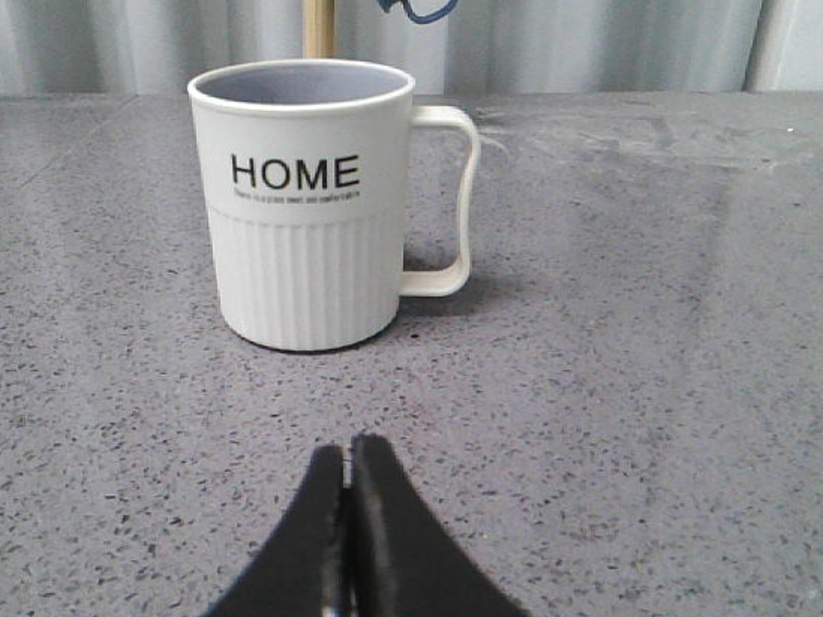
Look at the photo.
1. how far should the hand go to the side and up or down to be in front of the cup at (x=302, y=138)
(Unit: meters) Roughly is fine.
Slide 0.01 meters left and 0.04 meters up.
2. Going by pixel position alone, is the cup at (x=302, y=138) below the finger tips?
No.
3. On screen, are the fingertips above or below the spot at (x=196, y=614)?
In the photo, the fingertips are above the spot at (x=196, y=614).
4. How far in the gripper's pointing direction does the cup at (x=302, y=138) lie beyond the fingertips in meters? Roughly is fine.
Approx. 0.13 meters.
